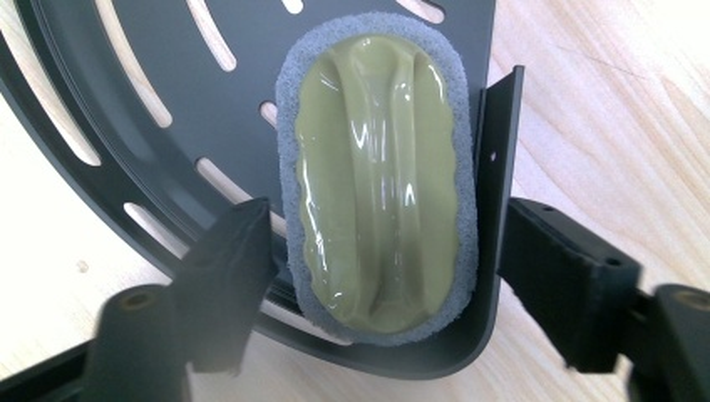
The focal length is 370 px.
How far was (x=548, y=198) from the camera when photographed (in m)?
0.18

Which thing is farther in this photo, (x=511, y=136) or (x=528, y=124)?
(x=528, y=124)

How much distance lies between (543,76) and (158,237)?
7.92 inches

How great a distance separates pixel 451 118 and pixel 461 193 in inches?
1.08

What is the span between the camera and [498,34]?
0.17 meters

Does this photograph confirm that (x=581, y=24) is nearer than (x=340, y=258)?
No

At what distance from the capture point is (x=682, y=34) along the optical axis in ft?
0.56

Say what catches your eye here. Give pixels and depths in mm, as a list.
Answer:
- scrubber (380, 178): 107 mm

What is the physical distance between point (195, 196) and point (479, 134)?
0.14 metres

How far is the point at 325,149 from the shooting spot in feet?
0.37

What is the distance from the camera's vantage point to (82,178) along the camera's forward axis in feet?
0.46

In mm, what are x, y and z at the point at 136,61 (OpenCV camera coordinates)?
(-101, -65, 168)

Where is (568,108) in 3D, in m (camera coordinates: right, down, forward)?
(0.103, -0.044, 0.173)

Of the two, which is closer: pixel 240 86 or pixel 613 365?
pixel 613 365

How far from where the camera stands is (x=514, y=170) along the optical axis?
0.578 feet

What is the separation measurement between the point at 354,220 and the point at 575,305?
0.208ft

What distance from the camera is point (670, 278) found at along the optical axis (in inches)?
7.15

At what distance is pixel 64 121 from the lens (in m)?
0.17
